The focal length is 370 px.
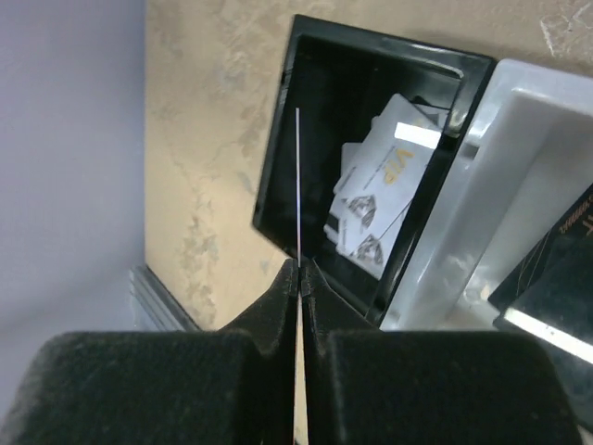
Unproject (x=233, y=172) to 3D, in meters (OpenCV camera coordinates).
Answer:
(-0.080, -0.062, 0.417)

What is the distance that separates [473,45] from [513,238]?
11.5 cm

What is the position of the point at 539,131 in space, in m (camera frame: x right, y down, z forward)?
(0.112, -0.045, 0.170)

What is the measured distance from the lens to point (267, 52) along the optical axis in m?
0.34

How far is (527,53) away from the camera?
19.2cm

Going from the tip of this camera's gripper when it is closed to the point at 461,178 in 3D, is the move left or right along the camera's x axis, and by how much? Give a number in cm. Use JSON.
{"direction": "right", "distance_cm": 6.7}

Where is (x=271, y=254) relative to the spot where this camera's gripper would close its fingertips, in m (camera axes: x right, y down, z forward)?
(-0.032, 0.013, 0.239)

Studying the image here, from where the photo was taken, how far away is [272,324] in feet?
0.27

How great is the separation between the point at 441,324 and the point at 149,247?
557 millimetres

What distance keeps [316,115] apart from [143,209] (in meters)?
0.53

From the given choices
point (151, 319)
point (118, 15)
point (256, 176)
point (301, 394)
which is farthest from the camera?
point (151, 319)

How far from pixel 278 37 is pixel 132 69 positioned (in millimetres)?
339

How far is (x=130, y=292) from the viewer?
73.7 centimetres

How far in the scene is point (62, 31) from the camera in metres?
0.49

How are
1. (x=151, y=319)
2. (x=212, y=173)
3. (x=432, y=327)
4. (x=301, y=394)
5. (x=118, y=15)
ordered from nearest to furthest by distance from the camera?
(x=301, y=394)
(x=432, y=327)
(x=212, y=173)
(x=118, y=15)
(x=151, y=319)

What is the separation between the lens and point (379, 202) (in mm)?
253

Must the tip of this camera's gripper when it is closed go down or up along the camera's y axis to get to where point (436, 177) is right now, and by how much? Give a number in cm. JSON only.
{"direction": "up", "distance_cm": 3.7}

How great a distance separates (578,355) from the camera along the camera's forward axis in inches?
7.26

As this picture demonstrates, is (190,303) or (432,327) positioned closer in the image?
(432,327)

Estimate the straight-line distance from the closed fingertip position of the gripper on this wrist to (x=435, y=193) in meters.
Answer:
0.07

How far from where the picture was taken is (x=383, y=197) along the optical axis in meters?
0.25

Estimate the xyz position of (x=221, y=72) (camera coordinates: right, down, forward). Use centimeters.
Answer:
(-9.0, -17.2, 40.2)

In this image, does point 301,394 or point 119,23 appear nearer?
point 301,394

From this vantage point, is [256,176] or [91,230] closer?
[256,176]

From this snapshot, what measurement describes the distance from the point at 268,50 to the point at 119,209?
442mm

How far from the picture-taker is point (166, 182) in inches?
21.85
